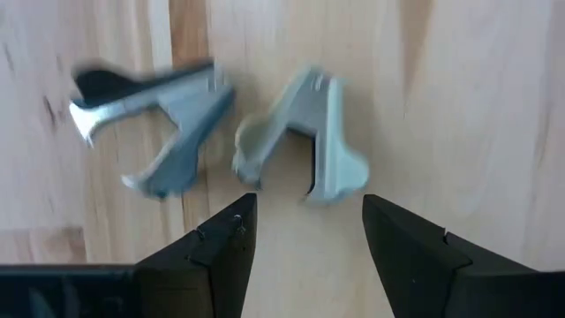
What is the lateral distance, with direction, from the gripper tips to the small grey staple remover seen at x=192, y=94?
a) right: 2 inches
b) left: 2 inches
b
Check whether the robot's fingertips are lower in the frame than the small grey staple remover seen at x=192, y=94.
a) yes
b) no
a
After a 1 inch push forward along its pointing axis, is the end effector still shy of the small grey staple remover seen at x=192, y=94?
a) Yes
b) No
b
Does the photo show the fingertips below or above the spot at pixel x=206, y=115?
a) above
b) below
b
